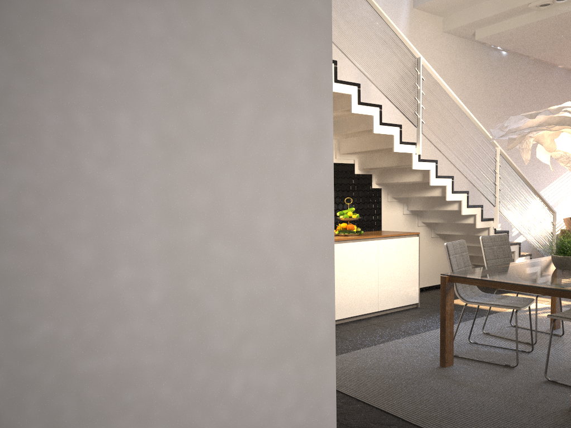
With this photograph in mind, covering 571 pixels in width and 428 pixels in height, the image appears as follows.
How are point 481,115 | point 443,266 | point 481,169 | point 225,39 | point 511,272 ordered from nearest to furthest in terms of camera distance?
1. point 225,39
2. point 511,272
3. point 481,169
4. point 443,266
5. point 481,115

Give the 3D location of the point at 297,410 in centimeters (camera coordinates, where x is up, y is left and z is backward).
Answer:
(-16, -1, -38)

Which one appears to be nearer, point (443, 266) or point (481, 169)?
point (481, 169)

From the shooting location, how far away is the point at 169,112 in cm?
32

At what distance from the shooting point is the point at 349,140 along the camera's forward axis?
568 centimetres

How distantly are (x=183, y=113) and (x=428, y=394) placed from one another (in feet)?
10.7

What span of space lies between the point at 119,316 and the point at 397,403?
306 cm

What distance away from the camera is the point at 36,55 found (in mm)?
274

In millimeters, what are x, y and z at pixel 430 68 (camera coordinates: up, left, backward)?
(1526, -1527, -5292)

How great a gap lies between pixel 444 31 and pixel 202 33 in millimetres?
7327

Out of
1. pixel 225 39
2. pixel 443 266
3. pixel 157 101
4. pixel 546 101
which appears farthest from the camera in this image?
pixel 546 101

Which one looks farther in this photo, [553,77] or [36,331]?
[553,77]

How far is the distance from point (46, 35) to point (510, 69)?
8778 millimetres

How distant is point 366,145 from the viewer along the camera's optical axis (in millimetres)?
5469

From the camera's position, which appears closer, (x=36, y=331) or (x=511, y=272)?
(x=36, y=331)

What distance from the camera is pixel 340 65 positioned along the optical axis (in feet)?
19.1

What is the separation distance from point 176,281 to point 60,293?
0.07 metres

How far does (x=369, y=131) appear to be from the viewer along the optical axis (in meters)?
5.16

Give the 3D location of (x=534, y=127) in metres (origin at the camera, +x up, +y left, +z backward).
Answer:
(0.63, -1.82, -3.67)

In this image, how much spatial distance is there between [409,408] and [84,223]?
3.05 metres

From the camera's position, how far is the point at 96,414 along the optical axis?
292 mm

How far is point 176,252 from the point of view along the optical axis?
322 millimetres

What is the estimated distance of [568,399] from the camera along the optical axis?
3.04m
